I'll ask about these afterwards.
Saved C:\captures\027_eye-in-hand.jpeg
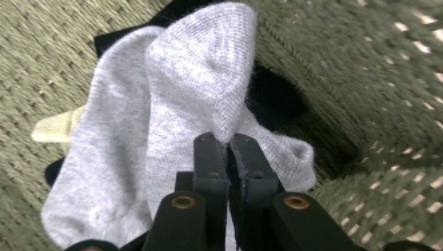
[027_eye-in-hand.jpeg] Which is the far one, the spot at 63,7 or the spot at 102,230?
The spot at 63,7.
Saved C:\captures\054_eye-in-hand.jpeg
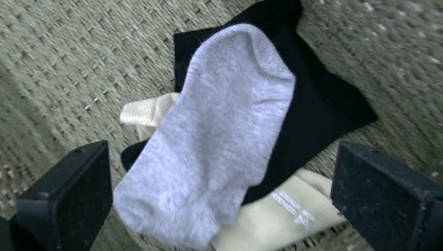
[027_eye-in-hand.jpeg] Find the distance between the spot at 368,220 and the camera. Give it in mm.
Approx. 137 millimetres.
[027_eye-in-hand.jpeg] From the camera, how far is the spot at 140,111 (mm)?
Approx. 147 millimetres.
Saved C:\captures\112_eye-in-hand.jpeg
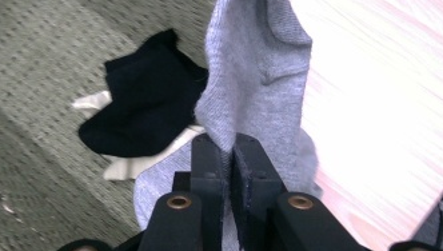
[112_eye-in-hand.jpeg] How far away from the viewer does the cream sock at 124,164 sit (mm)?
Approx. 300 millimetres.
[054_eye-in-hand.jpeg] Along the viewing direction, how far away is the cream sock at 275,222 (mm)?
Approx. 189 millimetres.
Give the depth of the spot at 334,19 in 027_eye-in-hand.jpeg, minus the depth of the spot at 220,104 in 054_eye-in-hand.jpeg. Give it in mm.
-21 millimetres.
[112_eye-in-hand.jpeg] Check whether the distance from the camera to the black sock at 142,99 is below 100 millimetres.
No.
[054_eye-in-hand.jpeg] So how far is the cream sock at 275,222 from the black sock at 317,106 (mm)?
Approx. 80 millimetres.
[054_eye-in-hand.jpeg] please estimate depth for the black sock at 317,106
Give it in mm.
Approx. 194 millimetres.
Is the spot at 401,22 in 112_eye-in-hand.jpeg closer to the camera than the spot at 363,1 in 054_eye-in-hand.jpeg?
No.
